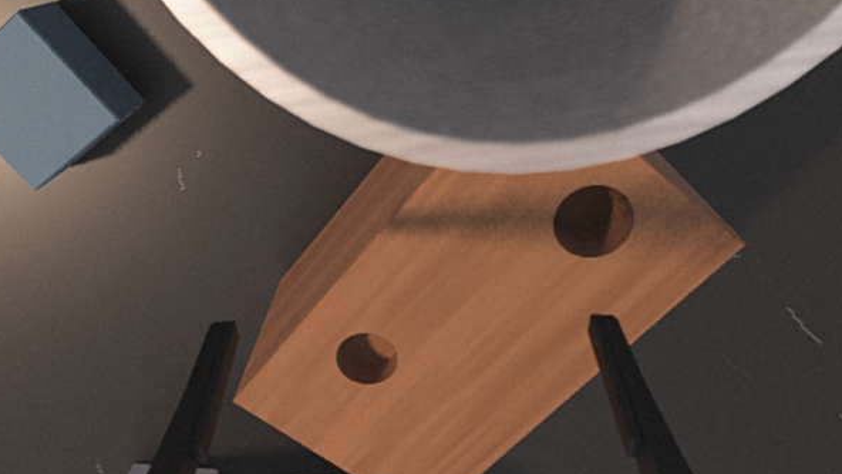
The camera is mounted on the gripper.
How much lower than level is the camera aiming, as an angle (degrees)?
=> 64°
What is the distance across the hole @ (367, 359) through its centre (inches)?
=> 0.6 in
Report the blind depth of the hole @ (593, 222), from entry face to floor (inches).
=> 0.6 in
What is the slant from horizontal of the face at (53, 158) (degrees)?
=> 0°
